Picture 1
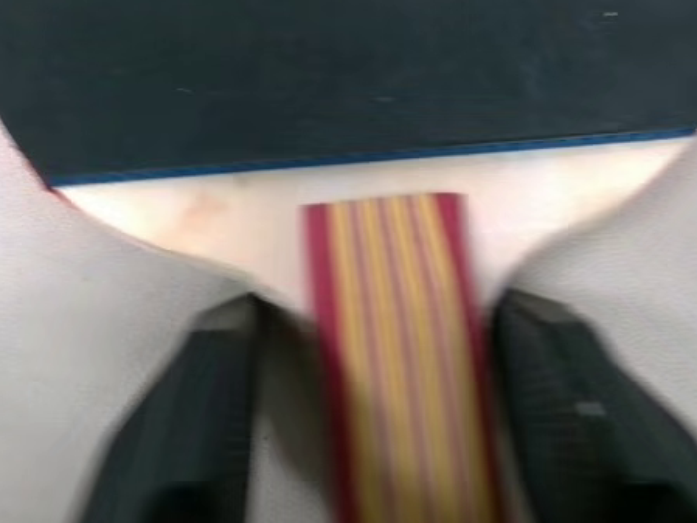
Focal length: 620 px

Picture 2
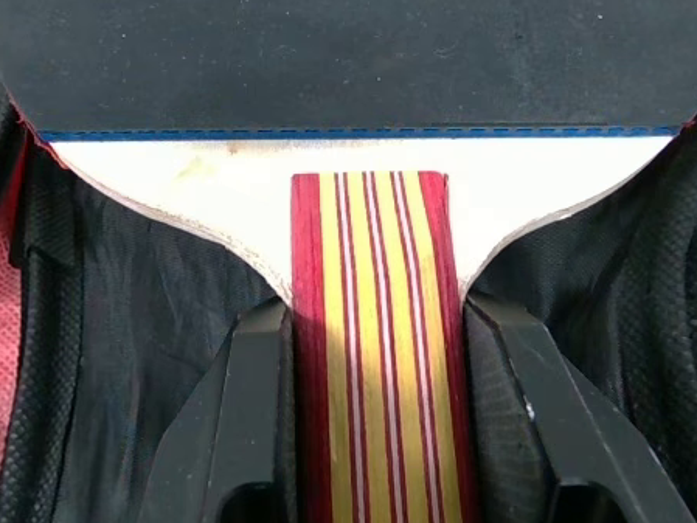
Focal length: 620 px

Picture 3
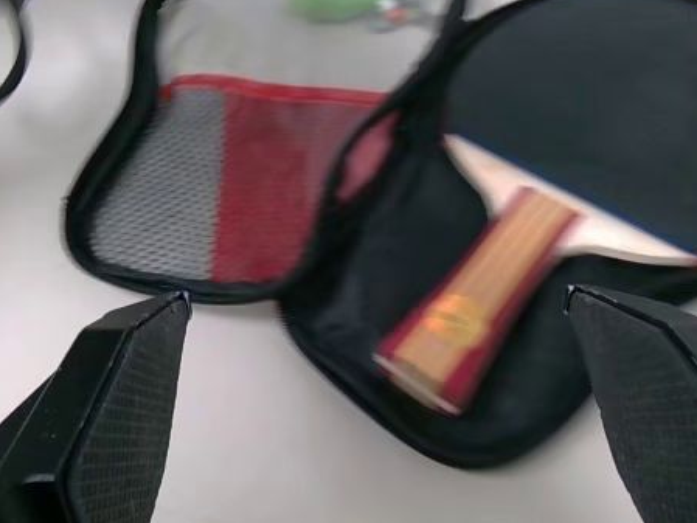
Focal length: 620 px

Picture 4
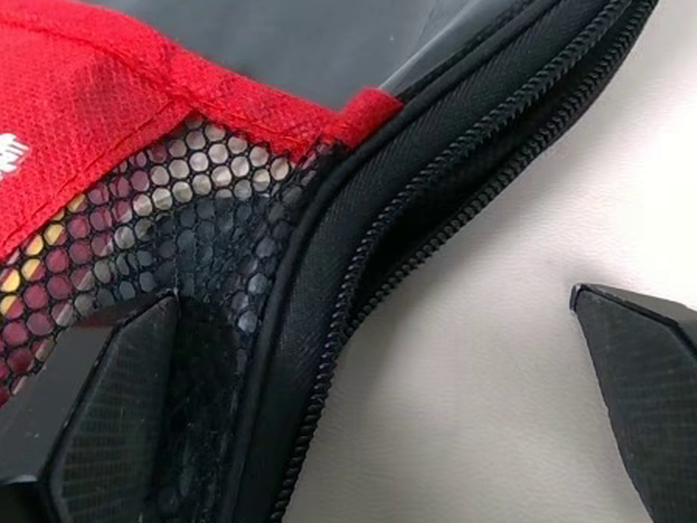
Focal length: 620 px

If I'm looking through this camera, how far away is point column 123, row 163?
4.1 inches
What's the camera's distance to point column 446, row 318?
4.3 inches
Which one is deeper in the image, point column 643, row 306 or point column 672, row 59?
point column 672, row 59
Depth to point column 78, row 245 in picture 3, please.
9.9 inches
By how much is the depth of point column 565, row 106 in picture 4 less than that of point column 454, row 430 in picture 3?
3.9 inches
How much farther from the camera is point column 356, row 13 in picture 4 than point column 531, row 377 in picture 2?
1.8 inches
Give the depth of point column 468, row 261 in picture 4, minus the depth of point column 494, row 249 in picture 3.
-4.6 inches
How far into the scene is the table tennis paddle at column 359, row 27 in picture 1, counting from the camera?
4.0 inches
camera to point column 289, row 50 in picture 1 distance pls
4.0 inches
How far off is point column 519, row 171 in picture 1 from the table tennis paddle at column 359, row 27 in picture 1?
1.4 inches
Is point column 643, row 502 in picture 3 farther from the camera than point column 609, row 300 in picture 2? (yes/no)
no
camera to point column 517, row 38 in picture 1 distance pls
4.1 inches
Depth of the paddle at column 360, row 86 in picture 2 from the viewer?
4.1 inches
